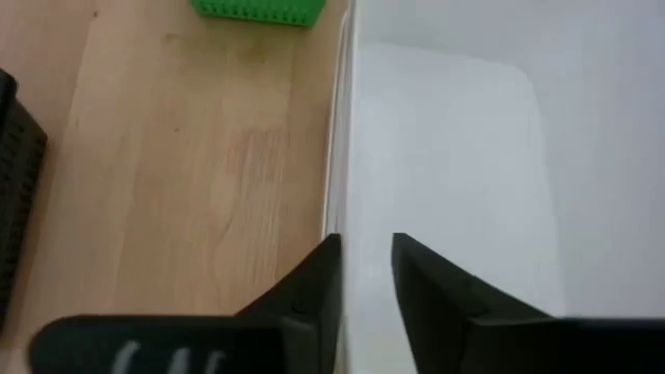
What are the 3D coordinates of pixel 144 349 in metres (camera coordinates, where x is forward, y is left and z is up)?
(0.036, 0.020, -0.017)

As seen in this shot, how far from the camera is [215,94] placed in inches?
8.76

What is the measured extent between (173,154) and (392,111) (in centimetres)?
14.5

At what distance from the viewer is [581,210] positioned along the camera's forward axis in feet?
0.77

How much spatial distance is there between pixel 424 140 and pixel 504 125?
6.4 centimetres

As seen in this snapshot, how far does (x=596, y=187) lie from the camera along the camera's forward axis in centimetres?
23.2

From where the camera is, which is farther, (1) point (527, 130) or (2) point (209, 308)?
(1) point (527, 130)

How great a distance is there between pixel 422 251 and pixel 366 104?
0.15m

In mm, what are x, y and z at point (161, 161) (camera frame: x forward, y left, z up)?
(207, 107, 17)

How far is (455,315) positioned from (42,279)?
221 millimetres

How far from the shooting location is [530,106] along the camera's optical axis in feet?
0.82

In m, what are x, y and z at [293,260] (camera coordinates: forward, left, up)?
(0.207, 0.025, -0.044)

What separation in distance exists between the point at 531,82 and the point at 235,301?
260 mm

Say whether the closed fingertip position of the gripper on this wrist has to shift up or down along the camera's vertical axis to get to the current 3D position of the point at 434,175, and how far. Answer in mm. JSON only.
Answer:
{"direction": "up", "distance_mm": 28}

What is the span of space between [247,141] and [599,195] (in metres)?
0.24

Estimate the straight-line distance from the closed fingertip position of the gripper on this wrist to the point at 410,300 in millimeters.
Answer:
26

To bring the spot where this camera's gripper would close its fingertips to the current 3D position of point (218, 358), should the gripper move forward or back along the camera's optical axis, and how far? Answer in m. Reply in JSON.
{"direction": "back", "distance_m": 0.073}

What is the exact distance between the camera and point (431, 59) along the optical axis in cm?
24.7

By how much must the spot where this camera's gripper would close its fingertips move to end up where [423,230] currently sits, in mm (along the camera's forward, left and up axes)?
(106, -46, -8)

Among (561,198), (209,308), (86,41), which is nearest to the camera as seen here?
(209,308)

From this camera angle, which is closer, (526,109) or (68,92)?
(68,92)

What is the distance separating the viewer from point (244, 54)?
0.23 meters

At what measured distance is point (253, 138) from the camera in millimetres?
220

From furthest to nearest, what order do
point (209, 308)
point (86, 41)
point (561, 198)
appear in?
point (561, 198), point (86, 41), point (209, 308)

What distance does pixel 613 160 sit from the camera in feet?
0.75

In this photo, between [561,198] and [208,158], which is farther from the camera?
[561,198]

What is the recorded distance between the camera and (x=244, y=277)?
0.20 m
